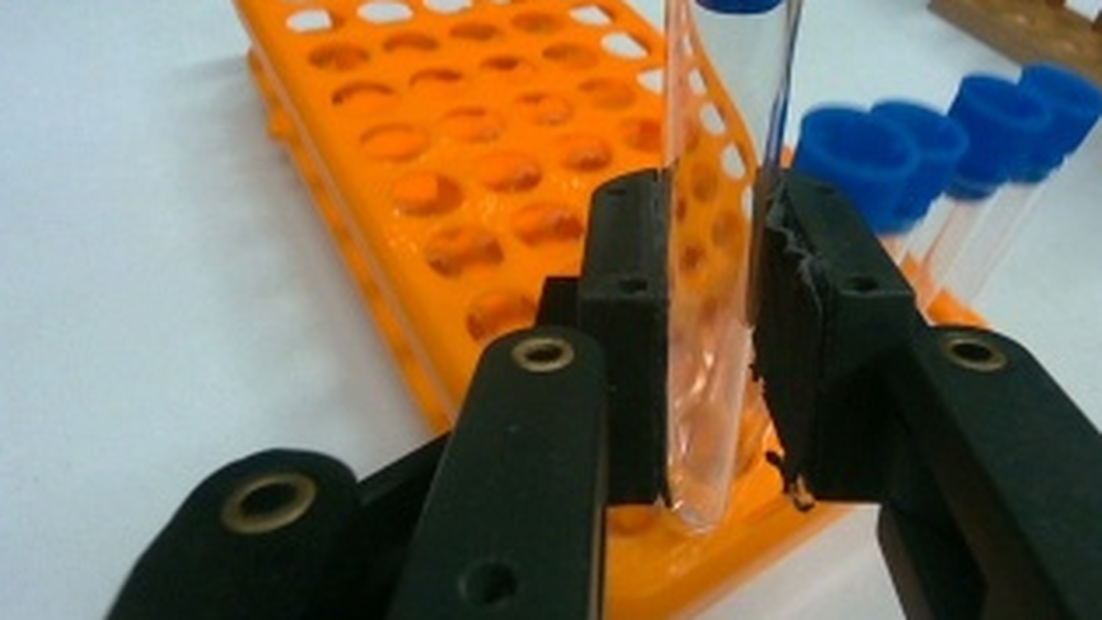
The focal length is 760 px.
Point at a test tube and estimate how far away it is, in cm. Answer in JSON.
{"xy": [1068, 96], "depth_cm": 13.9}
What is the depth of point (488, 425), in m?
0.06
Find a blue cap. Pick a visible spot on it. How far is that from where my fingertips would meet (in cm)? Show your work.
Where the fingertips would meet: at (705, 261), depth: about 11.4 cm
Blue cap: at (855, 148), depth: about 8.8 cm
Forward = object depth - fingertip depth = 8.8 - 11.4 = -2.6 cm
Right of the fingertips: about 1.5 cm
Down from the fingertips: about -1.5 cm
Distance = sqrt(forward^2 + right^2 + down^2) = sqrt((-2.6)^2 + 1.5^2 + (-1.5)^2) = 3.4 cm
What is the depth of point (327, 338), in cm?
21.2
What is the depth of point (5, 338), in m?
0.20
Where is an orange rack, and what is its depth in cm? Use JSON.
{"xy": [456, 64], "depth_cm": 23.7}
